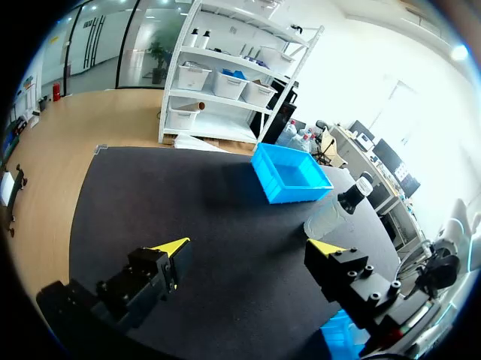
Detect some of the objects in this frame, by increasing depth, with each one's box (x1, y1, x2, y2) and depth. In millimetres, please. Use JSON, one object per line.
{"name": "clear bottle", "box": [304, 177, 373, 240], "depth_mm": 311}
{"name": "blue plastic bin", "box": [251, 143, 333, 204], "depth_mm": 513}
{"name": "white metal shelf", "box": [181, 46, 289, 82], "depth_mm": 999}
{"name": "white storage bin", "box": [178, 65, 212, 91], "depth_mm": 1045}
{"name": "white storage bin", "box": [257, 46, 295, 74], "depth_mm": 1106}
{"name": "white metal shelf", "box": [170, 84, 272, 115], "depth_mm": 1167}
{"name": "white storage bin", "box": [213, 71, 249, 100], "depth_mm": 1183}
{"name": "cardboard tube", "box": [174, 102, 205, 111], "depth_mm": 1260}
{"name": "white storage bin", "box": [166, 105, 200, 130], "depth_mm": 1281}
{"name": "white storage bin", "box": [242, 82, 277, 108], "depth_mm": 1332}
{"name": "white metal shelf", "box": [165, 112, 257, 144], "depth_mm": 1564}
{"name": "office chair", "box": [313, 127, 348, 167], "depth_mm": 1752}
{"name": "clear bottle", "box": [275, 120, 297, 146], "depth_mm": 1883}
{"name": "computer monitor", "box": [349, 120, 375, 141], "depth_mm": 2362}

